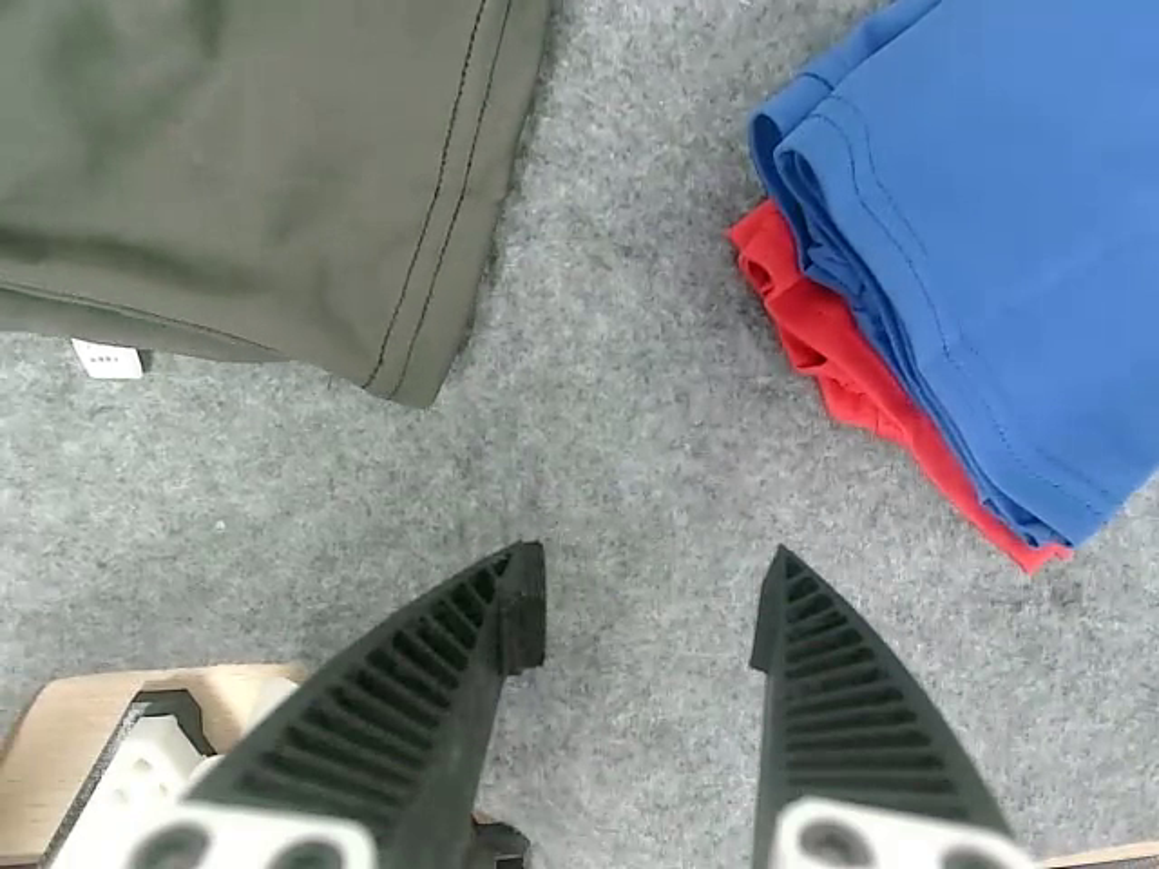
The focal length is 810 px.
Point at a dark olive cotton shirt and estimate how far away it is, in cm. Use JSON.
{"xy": [238, 163], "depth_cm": 21.8}
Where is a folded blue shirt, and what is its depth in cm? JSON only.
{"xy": [1015, 238], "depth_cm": 22.4}
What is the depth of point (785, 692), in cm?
9.8
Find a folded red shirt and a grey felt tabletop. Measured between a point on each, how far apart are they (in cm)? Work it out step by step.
Folded red shirt: pixel (815, 334), depth: about 23.4 cm
Grey felt tabletop: pixel (616, 401), depth: about 24.1 cm
Offset in the image plane: about 6.0 cm
Depth offset = 24.1 - 23.4 = 0.7 cm
Total distance = sqrt(offset in the image plane^2 + depth offset^2) = sqrt(6.0^2 + 0.7^2) = 6.0 cm
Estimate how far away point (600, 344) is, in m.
0.239
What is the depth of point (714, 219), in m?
0.243
